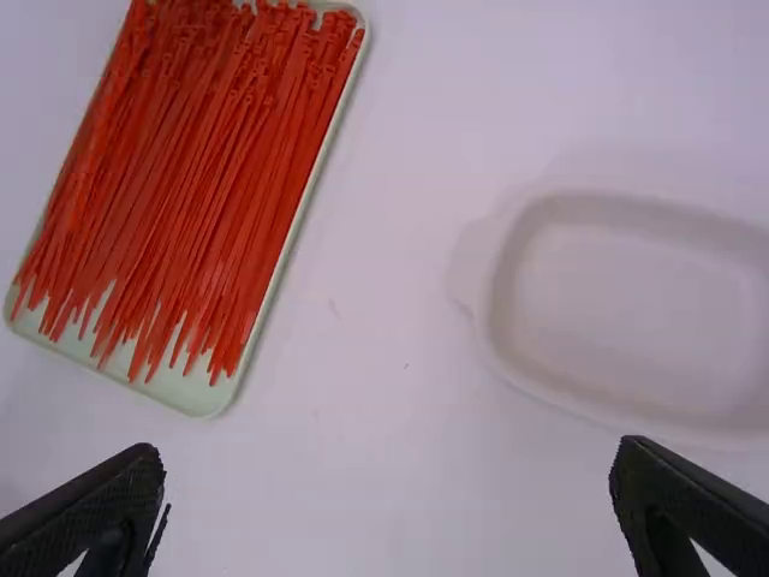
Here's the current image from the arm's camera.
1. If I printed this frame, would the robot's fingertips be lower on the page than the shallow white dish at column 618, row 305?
Yes.
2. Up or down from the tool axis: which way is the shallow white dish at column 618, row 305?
Down.
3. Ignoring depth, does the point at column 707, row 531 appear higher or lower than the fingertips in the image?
Lower.
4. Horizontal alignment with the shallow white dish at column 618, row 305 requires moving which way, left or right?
Right.
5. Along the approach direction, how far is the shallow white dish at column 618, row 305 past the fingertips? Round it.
~22cm.
